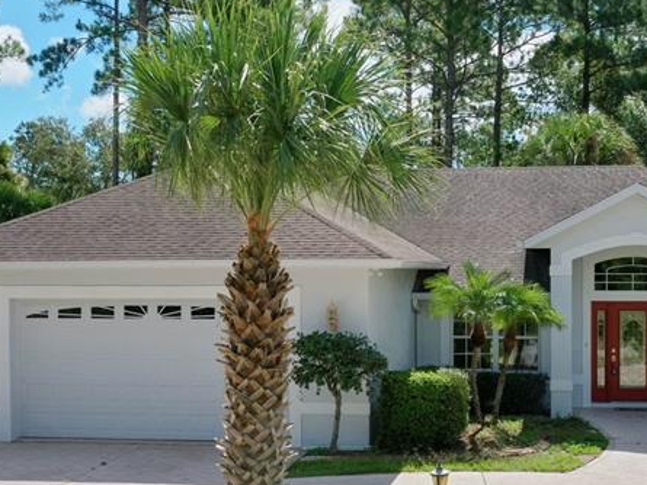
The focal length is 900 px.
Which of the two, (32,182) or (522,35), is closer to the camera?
(522,35)

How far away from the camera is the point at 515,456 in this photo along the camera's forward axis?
44.6 feet

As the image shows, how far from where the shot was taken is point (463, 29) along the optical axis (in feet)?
107

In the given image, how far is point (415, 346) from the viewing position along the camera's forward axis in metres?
18.2

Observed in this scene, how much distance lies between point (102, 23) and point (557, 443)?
82.1 ft

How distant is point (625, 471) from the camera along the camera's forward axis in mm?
12382

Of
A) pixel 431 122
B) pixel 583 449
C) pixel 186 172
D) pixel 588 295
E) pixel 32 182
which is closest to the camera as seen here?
pixel 186 172

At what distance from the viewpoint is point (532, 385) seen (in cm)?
1717

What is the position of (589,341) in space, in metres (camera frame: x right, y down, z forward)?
(5.39, 2.01, 17.73)

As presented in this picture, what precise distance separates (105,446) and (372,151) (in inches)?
355

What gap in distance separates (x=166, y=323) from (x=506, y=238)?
26.6 ft

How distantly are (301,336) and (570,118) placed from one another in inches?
726

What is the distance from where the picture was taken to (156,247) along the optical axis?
50.1 ft

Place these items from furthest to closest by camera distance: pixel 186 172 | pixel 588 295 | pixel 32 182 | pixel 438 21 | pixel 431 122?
1. pixel 32 182
2. pixel 438 21
3. pixel 588 295
4. pixel 431 122
5. pixel 186 172

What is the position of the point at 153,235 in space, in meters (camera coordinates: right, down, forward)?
(-2.82, -0.09, 15.73)

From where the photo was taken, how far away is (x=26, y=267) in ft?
50.2

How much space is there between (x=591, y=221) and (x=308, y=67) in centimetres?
1064

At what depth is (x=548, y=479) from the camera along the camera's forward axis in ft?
39.5

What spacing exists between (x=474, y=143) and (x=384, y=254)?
2400 centimetres

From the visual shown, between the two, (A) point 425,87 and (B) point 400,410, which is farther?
(A) point 425,87

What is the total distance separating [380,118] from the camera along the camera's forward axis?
8.11 m

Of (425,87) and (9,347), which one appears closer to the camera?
(9,347)

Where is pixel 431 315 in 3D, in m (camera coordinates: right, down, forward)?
(1.98, 1.35, 16.39)
